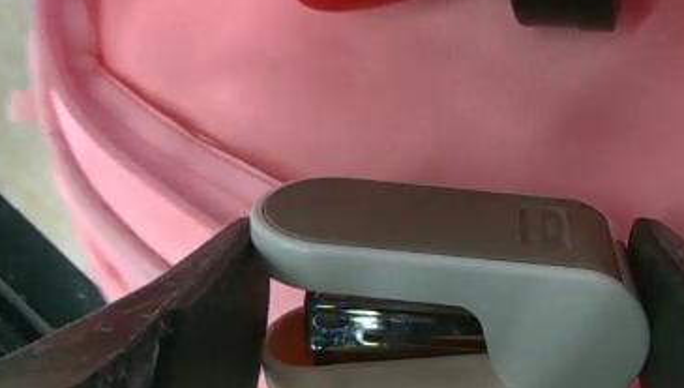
Operator: Work out how far the small grey stapler seen at (469,280) is from the camera's viewpoint. Answer in a sentence.
Robot: Along the camera's viewing axis, the small grey stapler seen at (469,280) is 12.2 cm out.
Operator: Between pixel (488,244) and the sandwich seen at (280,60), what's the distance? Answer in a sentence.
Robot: This photo doesn't show any sandwich.
Operator: Guess how far pixel (150,201) is from the lens. Answer in a sentence.
Robot: Pixel (150,201) sits 20.4 cm from the camera.
